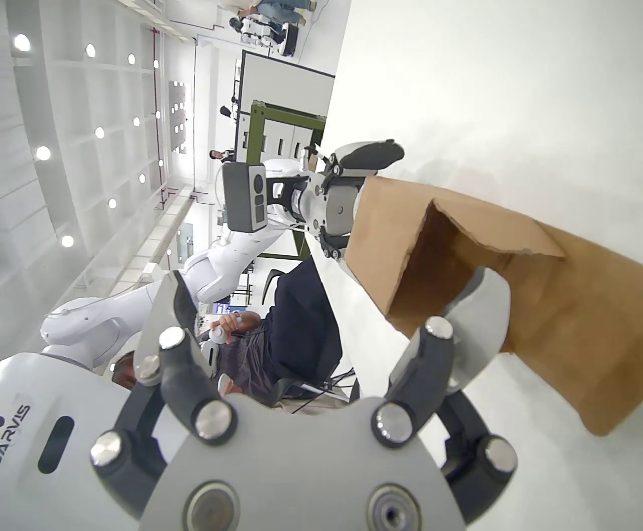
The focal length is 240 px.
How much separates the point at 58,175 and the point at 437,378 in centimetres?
612.8

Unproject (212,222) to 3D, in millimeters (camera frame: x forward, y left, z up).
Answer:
(6197, 2572, 812)

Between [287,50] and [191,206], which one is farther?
[191,206]

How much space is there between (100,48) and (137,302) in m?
6.79

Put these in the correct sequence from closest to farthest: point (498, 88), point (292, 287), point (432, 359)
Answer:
point (432, 359) < point (498, 88) < point (292, 287)

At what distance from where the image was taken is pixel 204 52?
18.011ft

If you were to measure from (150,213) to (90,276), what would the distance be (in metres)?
2.19

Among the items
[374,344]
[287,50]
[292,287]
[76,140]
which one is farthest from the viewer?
[76,140]

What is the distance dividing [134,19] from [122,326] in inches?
313.20

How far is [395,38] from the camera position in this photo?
0.945 feet

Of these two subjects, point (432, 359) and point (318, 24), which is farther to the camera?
point (318, 24)

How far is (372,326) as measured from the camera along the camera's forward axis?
1.061 ft

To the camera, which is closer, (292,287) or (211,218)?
(292,287)

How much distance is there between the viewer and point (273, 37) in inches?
146.51

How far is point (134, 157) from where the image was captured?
5.66 metres

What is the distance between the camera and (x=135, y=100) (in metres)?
5.45

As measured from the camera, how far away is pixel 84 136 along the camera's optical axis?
4.33 metres

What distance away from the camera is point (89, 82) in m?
4.22

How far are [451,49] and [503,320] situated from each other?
255 millimetres

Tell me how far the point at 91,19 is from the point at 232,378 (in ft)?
22.70

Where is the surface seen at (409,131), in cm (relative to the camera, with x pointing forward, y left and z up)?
(26.3, -10.9, 13.8)

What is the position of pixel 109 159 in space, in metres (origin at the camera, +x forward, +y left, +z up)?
(4.949, 4.350, 2.035)

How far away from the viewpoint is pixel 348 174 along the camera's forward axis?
0.740 feet
